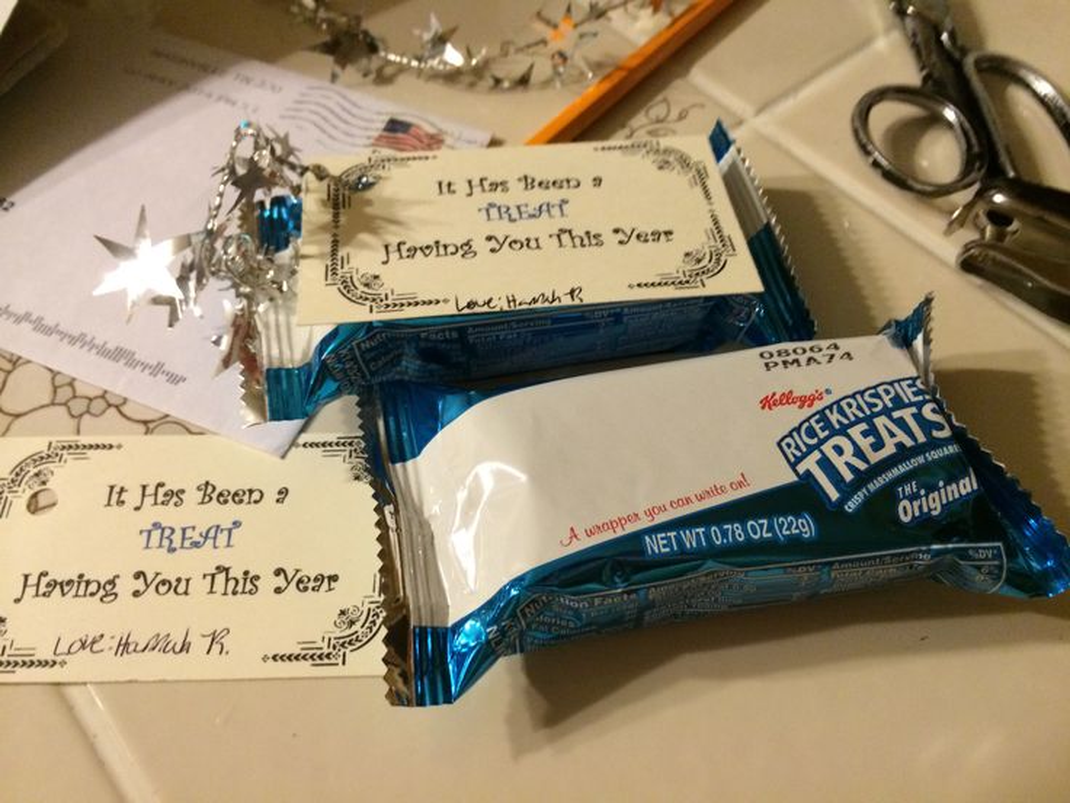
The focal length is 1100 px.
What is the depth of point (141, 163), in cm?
24.3
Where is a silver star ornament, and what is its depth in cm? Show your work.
Position in the image: (144, 268)
Edges: (128, 317), (144, 208)
Apparent size = sqrt((144 - 128)**2 + (317 - 208)**2) = 110 px
Actual size ~ 2.1 cm
Distance from the camera = focal length * actual size / apparent size = 1100 * 2.1 / 110 = 21.0 cm
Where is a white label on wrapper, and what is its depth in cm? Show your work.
Position in the image: (652, 450)
Edges: (416, 515), (918, 380)
Apparent size = sqrt((918 - 416)**2 + (515 - 380)**2) = 520 px
Actual size ~ 9.1 cm
Distance from the camera = focal length * actual size / apparent size = 1100 * 9.1 / 520 = 19.2 cm
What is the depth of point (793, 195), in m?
0.24
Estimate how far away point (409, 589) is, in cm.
18.9
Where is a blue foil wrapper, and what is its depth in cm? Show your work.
Position in the image: (557, 325)
Edges: (269, 394), (793, 272)
Apparent size = sqrt((793 - 269)**2 + (394 - 272)**2) = 538 px
Actual size ~ 10.3 cm
Distance from the camera = focal length * actual size / apparent size = 1100 * 10.3 / 538 = 21.1 cm
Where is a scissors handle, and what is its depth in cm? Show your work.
Position in the image: (934, 109)
Edges: (855, 105), (983, 172)
Apparent size = sqrt((983 - 855)**2 + (172 - 105)**2) = 144 px
Actual size ~ 3.2 cm
Distance from the camera = focal length * actual size / apparent size = 1100 * 3.2 / 144 = 24.4 cm
